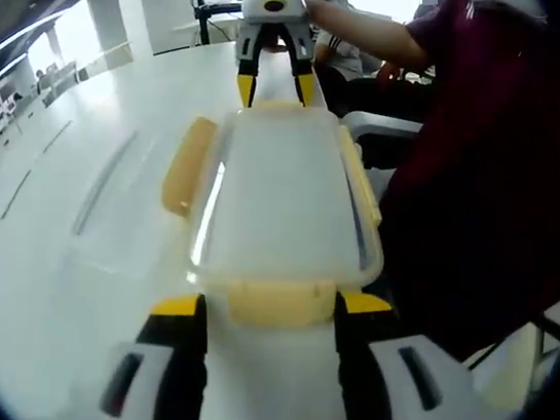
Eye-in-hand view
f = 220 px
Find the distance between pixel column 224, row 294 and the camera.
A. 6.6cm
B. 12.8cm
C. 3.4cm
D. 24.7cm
B
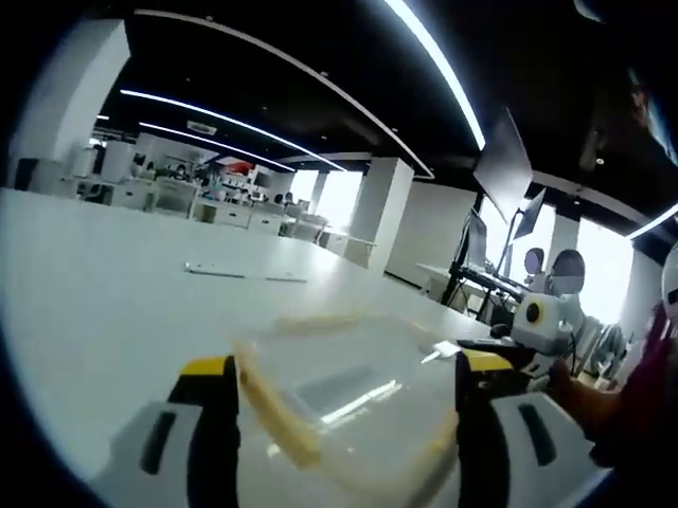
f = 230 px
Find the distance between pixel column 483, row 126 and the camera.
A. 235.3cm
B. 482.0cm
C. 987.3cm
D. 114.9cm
A
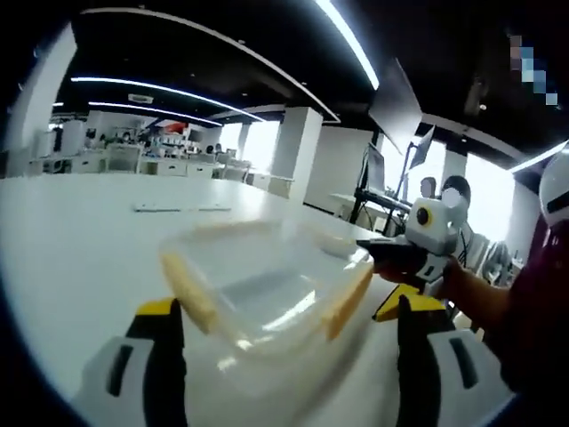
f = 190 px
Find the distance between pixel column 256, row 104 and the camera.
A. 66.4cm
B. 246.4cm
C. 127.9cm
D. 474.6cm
D
